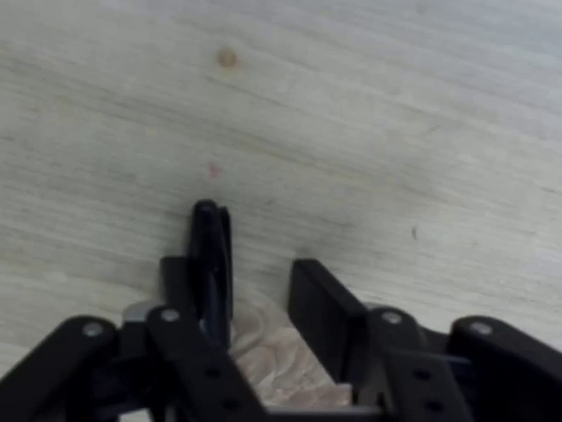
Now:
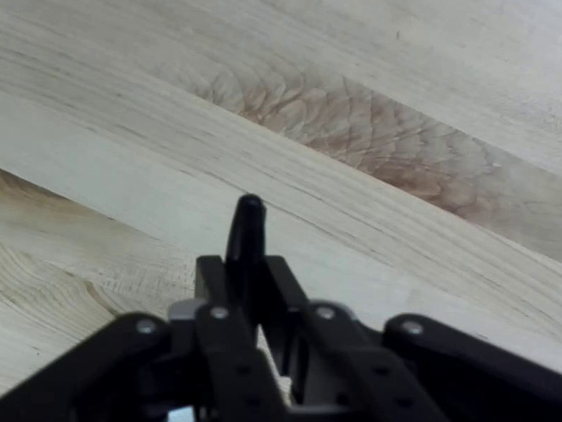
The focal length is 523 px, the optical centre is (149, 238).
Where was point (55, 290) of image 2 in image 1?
out of view
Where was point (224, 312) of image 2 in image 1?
on the gripper
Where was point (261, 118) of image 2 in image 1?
hidden
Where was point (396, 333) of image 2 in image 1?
on the gripper
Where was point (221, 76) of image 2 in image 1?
hidden
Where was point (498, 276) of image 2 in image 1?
out of view
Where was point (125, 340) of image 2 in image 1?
on the gripper
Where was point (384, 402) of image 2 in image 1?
on the gripper
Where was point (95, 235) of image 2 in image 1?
out of view
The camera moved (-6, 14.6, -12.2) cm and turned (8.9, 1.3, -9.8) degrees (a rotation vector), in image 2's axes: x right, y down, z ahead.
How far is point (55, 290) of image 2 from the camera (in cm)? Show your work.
In image 1: out of view, so can't triangulate
Depth by eye ≈ 32.6 cm
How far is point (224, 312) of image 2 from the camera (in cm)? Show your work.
In image 1: it moves with the camera, so can't triangulate
Depth by eye ≈ 12.8 cm
